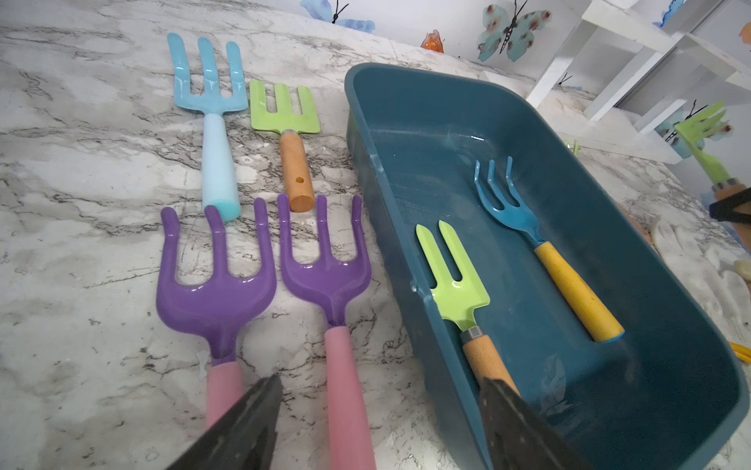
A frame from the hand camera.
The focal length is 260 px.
Question: What is the projected distance from the fingertips to the wooden handle seen at column 487, row 360 along the approach direction in mm?
Answer: 69

Question: From this vantage point, how far off is the yellow handle seen at column 577, row 290 in mm?
Answer: 249

Question: side-to-side offset of the yellow handle seen at column 577, row 290 from fingertips
Give it in mm.
Answer: right: 189

